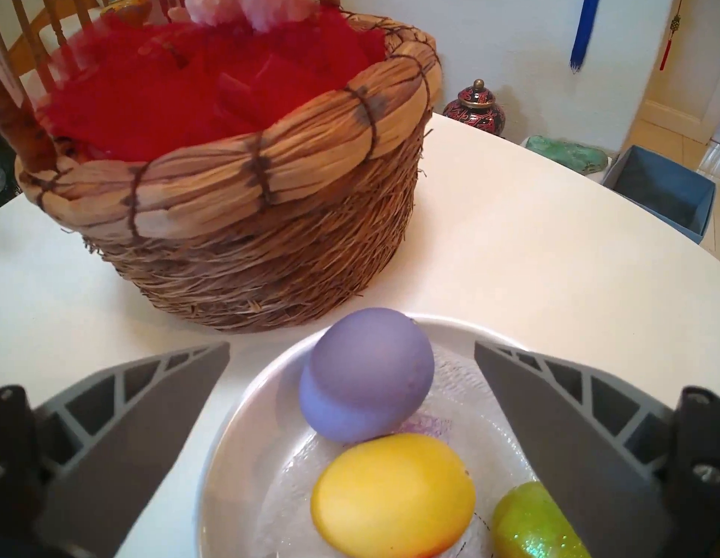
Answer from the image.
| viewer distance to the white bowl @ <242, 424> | 5.0in |
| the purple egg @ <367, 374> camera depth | 4.5in |
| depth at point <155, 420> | 2.8in |
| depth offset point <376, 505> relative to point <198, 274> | -1.5in |
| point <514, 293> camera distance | 8.7in |
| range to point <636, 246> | 9.4in |
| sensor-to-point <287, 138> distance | 4.4in |
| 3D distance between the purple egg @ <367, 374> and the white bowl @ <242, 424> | 2.0in |
